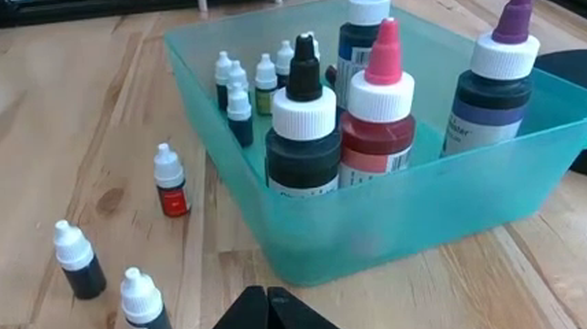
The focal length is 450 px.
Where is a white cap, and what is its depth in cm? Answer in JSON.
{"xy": [141, 295], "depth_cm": 19.6}
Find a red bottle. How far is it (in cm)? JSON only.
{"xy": [376, 118], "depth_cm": 19.5}
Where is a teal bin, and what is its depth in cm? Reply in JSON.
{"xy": [339, 232], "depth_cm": 20.8}
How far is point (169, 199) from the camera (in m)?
0.28
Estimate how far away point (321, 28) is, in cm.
38.4
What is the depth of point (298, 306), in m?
0.09
